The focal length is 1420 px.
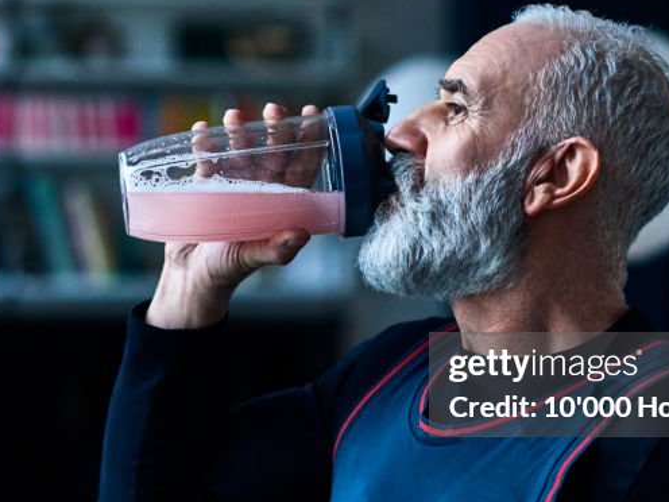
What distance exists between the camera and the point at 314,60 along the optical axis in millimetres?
4804

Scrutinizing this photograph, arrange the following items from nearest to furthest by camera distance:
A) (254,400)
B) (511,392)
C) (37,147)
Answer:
(511,392) < (254,400) < (37,147)

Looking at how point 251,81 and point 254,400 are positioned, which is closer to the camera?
point 254,400

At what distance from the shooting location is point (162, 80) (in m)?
4.57

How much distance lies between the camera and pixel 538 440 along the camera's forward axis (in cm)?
106

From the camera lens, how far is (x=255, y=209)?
1195 mm

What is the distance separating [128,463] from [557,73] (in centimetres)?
50

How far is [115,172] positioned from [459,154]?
364 centimetres

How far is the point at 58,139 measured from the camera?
4.49 m

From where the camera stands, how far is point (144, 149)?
48.8 inches

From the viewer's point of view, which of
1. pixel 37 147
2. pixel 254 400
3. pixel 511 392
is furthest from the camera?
pixel 37 147

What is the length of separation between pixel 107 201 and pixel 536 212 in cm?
362

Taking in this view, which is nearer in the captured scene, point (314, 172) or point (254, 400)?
point (314, 172)

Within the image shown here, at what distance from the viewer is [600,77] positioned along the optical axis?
1.14 metres

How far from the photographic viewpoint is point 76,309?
180 inches

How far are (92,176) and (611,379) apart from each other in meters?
3.80

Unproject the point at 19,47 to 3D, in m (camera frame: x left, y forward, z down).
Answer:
(1.01, 4.51, -0.65)

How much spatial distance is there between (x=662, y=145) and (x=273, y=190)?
324 mm

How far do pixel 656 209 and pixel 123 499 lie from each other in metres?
0.53

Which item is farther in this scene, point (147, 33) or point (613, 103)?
point (147, 33)

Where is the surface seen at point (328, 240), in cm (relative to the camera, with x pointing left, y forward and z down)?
(2, 463, -3)

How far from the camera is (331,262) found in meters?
4.62

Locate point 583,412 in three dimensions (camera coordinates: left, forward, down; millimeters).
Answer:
(-182, 1048, 118)
